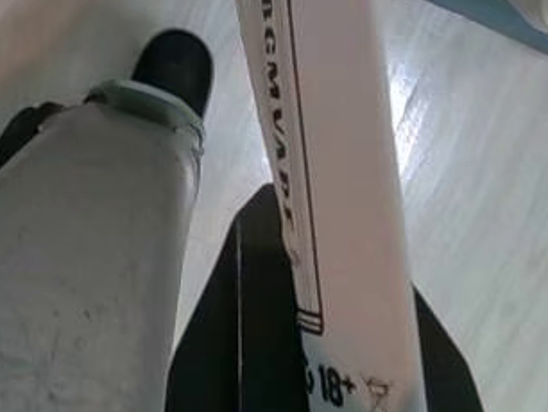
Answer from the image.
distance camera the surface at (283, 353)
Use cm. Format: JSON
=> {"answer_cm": 7.3}
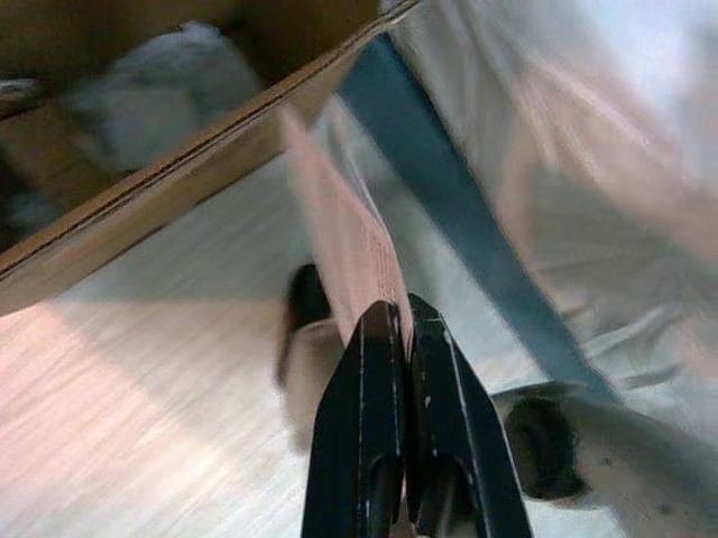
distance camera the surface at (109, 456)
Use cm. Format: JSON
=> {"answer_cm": 55.4}
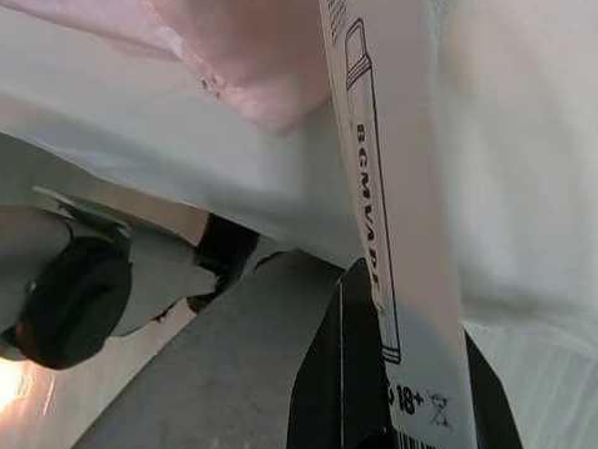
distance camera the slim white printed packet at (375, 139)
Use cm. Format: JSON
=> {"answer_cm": 6.3}
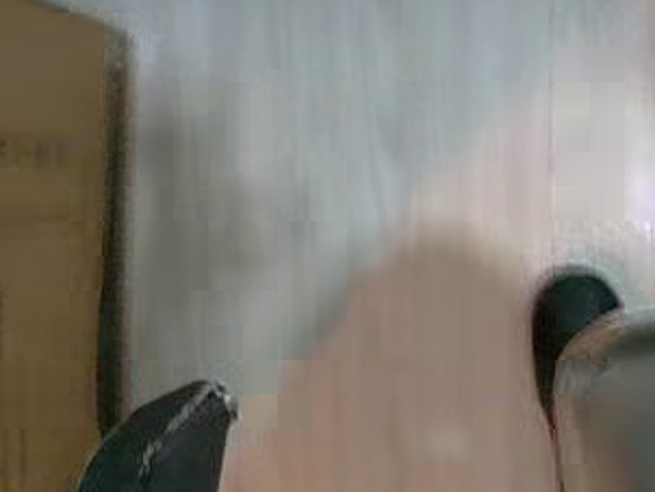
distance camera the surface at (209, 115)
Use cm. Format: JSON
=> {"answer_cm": 65.1}
